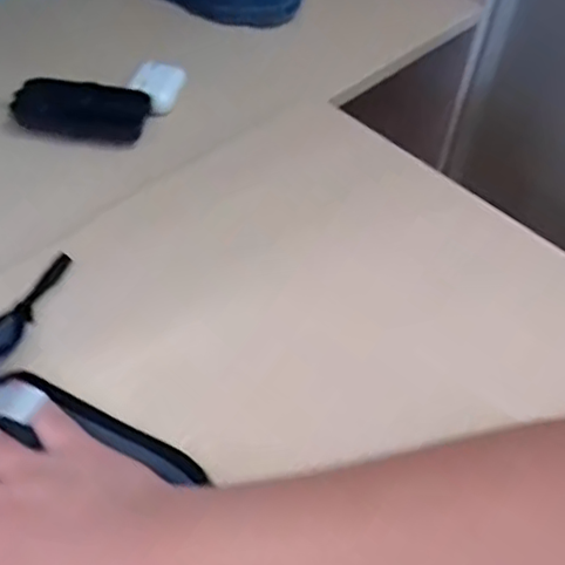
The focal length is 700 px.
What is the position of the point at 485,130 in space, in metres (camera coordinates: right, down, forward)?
(0.256, -0.192, 0.887)

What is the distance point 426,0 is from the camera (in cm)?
74.9

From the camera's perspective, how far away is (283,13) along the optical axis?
2.285 ft

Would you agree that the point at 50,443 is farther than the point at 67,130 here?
No

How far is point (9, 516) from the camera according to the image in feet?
1.096

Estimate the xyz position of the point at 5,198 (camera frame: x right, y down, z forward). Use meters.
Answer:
(-0.220, -0.066, 0.550)

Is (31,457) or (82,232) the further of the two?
(82,232)

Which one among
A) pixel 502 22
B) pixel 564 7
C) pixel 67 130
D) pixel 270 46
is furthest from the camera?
pixel 564 7

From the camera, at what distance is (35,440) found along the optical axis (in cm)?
37.3

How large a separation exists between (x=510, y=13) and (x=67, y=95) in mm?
494

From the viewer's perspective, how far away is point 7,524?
0.331m

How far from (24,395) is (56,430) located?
0.029m

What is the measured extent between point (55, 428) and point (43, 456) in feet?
0.060

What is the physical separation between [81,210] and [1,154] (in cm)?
8.9

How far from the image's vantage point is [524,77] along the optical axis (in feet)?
3.778

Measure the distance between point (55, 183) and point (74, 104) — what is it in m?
0.077

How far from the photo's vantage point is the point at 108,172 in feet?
1.823

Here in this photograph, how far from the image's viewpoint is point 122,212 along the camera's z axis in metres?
0.518

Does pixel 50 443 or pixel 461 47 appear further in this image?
pixel 461 47

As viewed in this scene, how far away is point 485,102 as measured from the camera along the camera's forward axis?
85.7cm

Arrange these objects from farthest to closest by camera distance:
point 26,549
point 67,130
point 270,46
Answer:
point 270,46 > point 67,130 > point 26,549

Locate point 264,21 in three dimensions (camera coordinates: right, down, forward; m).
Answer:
(-0.018, -0.262, 0.698)
